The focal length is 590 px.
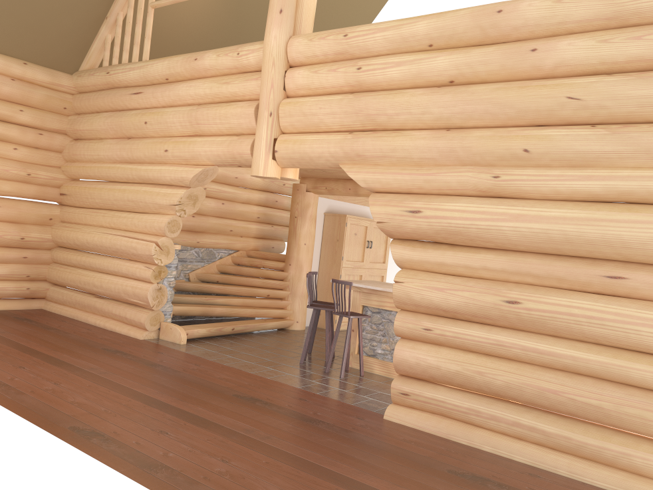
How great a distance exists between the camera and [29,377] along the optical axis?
651 cm

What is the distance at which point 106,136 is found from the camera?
1036 centimetres

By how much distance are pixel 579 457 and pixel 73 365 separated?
5709 millimetres

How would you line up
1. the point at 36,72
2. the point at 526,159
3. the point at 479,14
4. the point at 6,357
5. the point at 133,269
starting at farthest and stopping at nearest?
the point at 36,72, the point at 133,269, the point at 6,357, the point at 479,14, the point at 526,159

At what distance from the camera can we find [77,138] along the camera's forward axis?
36.0ft

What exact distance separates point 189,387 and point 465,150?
13.3ft

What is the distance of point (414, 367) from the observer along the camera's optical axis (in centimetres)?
626

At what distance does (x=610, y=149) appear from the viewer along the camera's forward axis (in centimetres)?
522

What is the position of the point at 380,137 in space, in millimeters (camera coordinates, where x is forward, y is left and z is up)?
(6751, -622, 1235)

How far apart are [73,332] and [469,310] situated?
20.6ft

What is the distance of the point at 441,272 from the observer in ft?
20.7

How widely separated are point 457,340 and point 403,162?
2.05 meters

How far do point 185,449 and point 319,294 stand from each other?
25.0 ft

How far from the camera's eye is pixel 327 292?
40.3ft

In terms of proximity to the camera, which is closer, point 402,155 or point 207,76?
point 402,155

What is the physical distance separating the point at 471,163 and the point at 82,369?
16.6 feet

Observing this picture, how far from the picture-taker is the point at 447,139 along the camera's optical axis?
6211mm

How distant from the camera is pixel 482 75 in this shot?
6.15 meters

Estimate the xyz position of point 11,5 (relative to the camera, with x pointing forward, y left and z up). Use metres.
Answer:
(9.58, 5.10, 3.88)

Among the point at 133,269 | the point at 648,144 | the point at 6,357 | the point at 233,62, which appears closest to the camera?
the point at 648,144

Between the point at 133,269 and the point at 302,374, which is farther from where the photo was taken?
the point at 133,269

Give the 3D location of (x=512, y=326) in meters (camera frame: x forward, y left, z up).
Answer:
(5.73, -1.81, -0.79)
